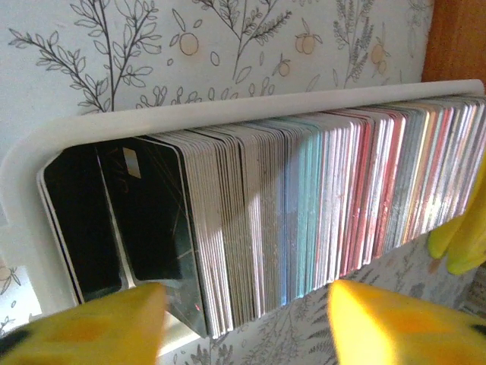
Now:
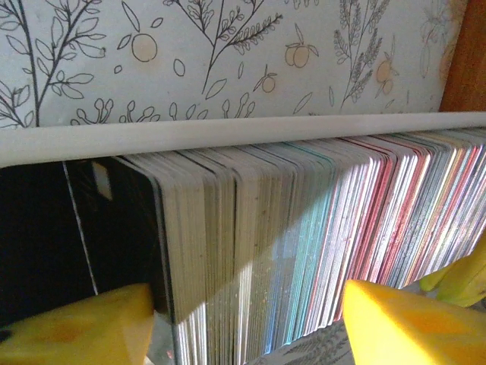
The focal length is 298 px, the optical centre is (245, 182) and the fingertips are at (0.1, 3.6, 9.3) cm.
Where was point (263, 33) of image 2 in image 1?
[277, 27]
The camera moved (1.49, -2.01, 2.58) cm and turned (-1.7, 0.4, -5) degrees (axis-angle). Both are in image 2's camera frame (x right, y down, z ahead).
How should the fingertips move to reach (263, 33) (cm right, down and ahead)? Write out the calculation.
Match in image 1: (277, 27)
Lens distortion: small
With the camera's turn undone = (277, 27) rotated by (1.7, -0.4, 5) degrees = (289, 19)
Shift in x = 289 - 263 = 26 px
Pixels from centre = 289 - 245 = 44 px
Depth = (focal length * move right - pixels from centre * move ahead) / shift = (298 * 1.49 - 44 * 2.58) / 26 = (444.02 - 113.52) / 26 = 330.5 / 26 = 12.7 cm
Right of the camera = (x - centre x) * depth / focal length = (263 - 245) * 12.7 / 298 = 0.8 cm
Down from the camera = (y - centre y) * depth / focal length = (33 - 182) * 12.7 / 298 = -6.3 cm
Offset = (right, down, depth) - fingertips = (0.8, -6.3, 12.7) - (0.1, 3.6, 9.3) = (0.7, -9.9, 3.4) cm
Is that point where the fingertips would close? no
